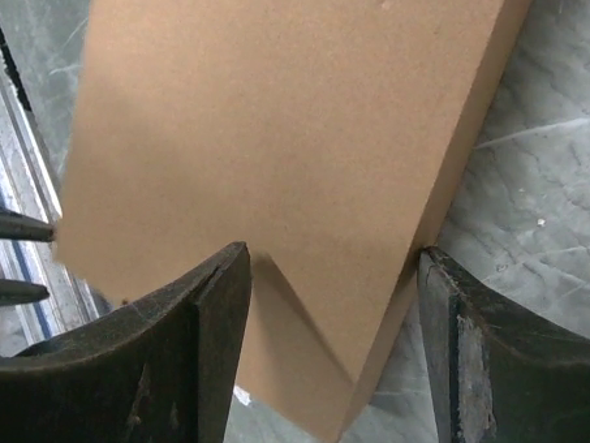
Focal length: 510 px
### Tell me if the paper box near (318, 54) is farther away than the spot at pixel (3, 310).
No.

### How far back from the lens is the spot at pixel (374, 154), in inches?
About 5.3 in.

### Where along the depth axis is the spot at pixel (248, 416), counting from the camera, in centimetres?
About 22.8 cm.

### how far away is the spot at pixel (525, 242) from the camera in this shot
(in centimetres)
About 14.1 cm.

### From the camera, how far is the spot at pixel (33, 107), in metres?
About 0.326 m.

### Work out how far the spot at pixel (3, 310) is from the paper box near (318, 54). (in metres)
About 0.333 m.

